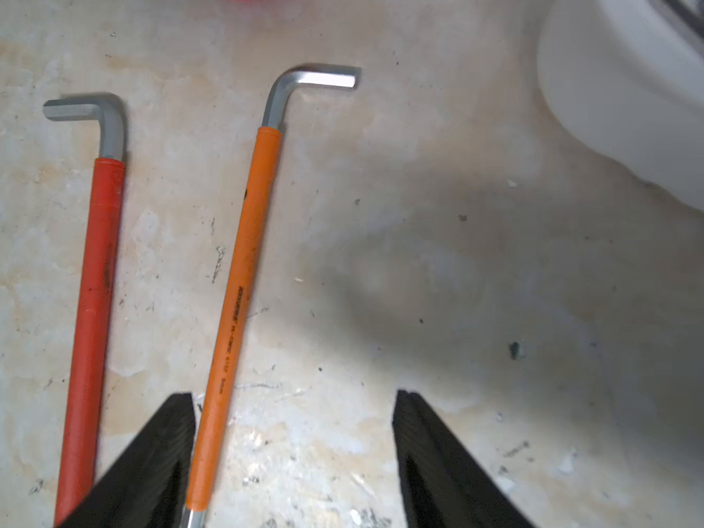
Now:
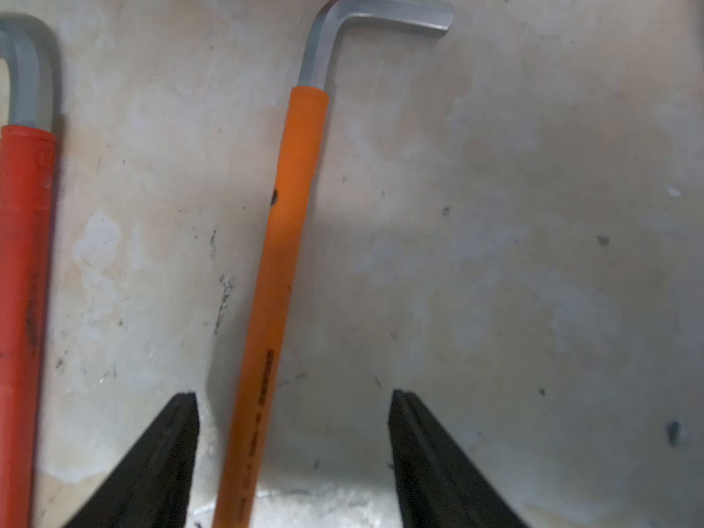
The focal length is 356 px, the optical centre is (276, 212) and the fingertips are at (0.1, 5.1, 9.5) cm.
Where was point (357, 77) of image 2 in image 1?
[301, 119]
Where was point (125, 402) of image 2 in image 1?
[158, 326]
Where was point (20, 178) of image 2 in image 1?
[103, 188]
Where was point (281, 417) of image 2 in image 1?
[252, 335]
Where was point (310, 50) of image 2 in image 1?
[269, 105]
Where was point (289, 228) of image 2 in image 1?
[255, 214]
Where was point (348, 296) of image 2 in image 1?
[295, 258]
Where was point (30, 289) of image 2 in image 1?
[107, 254]
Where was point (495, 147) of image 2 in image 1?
[390, 159]
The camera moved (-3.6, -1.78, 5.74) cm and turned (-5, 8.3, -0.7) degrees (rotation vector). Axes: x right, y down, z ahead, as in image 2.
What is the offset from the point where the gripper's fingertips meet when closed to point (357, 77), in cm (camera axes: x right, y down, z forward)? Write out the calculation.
Match in image 1: (301, 119)
Lens distortion: small
Without the rotation = (301, 119) rotated by (5, -8.3, 0.7) degrees = (251, 85)
Shift in x = 251 - 357 = -106 px
Pixels from centre = 251 - 276 = -25 px
Depth = (focal length * move right - pixels from centre * move ahead) / shift = (356 * (-3.6) - (-25) * 5.74) / (-106) = (-1281.6 - (-143.5)) / (-106) = -1138.1 / (-106) = 10.7 cm
Right of the camera ≈ 2.4 cm
Down from the camera ≈ -3.8 cm
Offset = (right, down, depth) - fingertips = (2.4, -3.8, 10.7) - (0.1, 5.1, 9.5) = (2.3, -8.9, 1.2) cm
Would the fingertips close on that exact spot? no
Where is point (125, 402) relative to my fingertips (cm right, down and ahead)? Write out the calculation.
Match in image 1: (158, 326)
Lens distortion: small
Without the rotation = (158, 326) rotated by (5, -8.3, 0.7) degrees = (100, 297)
Shift in y = 297 - 402 = -105 px
Pixels from centre = 297 - 212 = 85 px
Depth = (focal length * move down - pixels from centre * move ahead) / shift = (356 * (-1.78) - 85 * 5.74) / (-105) = (-633.68 - 487.9) / (-105) = -1121.58 / (-105) = 10.7 cm
Right of the camera ≈ -4.6 cm
Down from the camera ≈ 5.3 cm
Offset = (right, down, depth) - fingertips = (-4.6, 5.3, 10.7) - (0.1, 5.1, 9.5) = (-4.7, 0.2, 1.2) cm
Would the fingertips close on that exact spot? maybe
